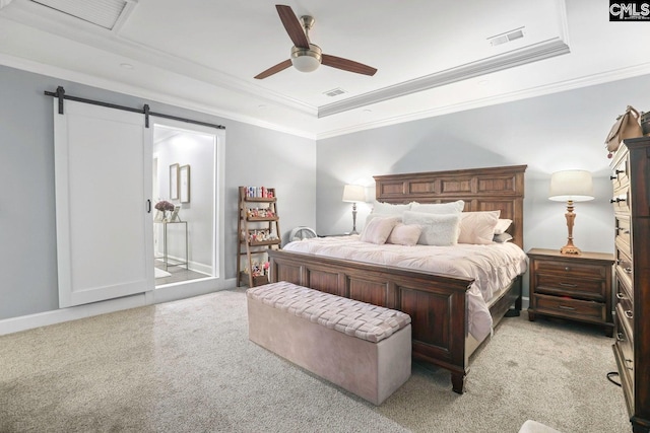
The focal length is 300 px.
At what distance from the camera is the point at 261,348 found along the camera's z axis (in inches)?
99.2

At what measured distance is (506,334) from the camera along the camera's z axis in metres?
2.80

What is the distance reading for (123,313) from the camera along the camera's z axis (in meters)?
3.35

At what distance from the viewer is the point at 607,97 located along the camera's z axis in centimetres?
311

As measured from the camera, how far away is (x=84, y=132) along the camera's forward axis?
3.18m

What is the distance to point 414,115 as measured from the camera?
14.8 ft

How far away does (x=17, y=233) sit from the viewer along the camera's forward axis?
2.85 m

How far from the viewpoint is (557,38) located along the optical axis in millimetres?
2598

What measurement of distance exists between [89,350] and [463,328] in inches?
115

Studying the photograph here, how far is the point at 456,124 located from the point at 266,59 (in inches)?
105

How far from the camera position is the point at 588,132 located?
3191 mm

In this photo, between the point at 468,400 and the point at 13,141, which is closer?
the point at 468,400

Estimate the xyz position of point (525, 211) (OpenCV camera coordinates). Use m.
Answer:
(2.41, -0.06, 3.58)

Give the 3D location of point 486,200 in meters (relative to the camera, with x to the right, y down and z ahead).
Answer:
(2.07, -0.21, 3.80)

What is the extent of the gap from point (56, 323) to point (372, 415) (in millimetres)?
3297

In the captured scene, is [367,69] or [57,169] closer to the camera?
[367,69]

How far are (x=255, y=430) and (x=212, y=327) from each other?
1605mm

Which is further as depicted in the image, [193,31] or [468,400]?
[193,31]

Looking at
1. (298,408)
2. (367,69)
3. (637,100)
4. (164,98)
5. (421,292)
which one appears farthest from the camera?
(164,98)

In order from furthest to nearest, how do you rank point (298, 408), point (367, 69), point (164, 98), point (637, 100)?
point (164, 98)
point (637, 100)
point (367, 69)
point (298, 408)

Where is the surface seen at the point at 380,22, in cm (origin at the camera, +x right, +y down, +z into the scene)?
(46, -160, 246)

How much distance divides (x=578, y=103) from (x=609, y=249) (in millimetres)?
1603

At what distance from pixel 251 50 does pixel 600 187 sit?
3852 millimetres
